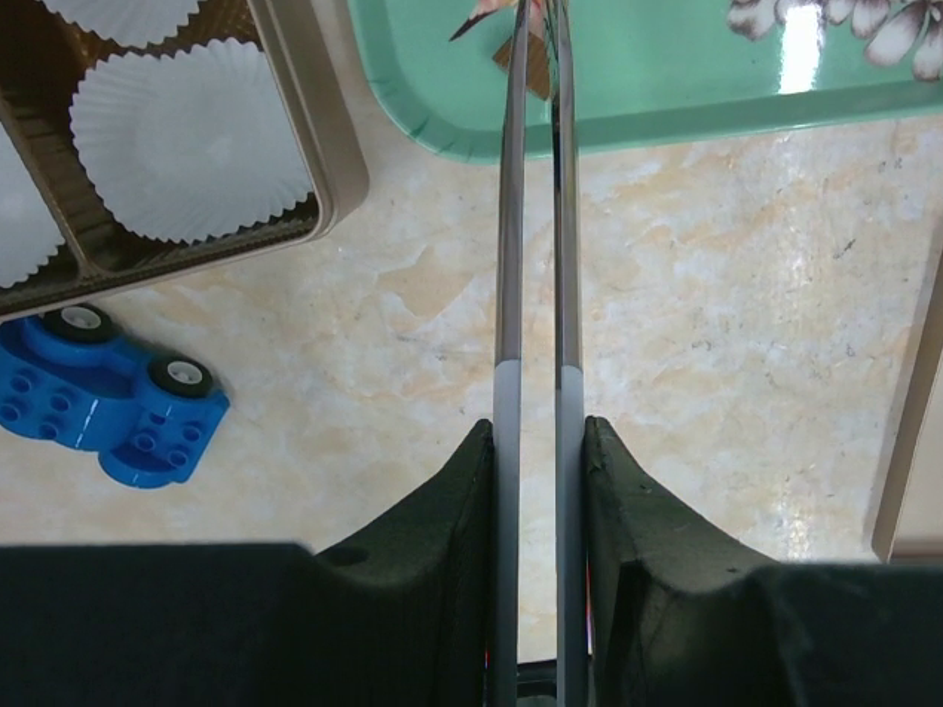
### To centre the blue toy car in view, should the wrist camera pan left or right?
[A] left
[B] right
[A] left

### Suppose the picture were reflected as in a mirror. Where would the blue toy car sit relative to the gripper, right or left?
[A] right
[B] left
[A] right

